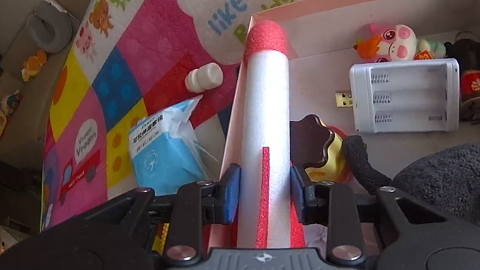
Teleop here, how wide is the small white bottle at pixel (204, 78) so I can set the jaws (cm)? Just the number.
2.6
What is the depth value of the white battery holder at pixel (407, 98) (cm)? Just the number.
16.5
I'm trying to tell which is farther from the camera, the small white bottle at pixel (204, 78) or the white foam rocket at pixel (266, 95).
small white bottle
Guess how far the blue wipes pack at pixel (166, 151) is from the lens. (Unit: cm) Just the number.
22.7
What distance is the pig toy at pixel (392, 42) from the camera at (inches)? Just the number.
7.3
